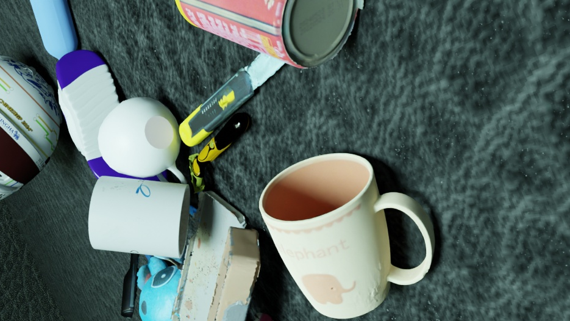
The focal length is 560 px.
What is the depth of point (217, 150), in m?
0.560
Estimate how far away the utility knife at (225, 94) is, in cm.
51.2
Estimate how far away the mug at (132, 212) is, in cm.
64.4
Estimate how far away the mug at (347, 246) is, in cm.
40.6
